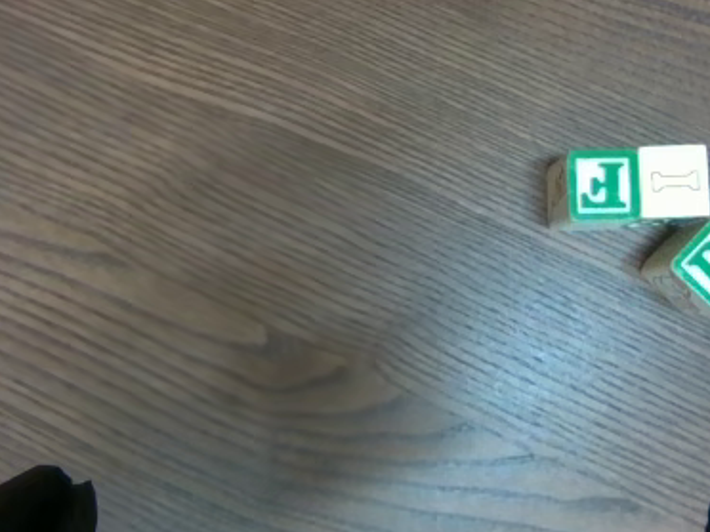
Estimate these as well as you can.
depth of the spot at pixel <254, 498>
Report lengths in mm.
278 mm

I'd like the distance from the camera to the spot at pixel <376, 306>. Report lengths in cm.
28.4 cm

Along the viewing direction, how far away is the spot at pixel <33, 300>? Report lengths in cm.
28.7 cm

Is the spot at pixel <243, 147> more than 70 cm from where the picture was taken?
No

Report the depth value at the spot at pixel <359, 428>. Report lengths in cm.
27.9 cm

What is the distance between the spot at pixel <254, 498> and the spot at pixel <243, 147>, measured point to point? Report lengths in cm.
16.0 cm

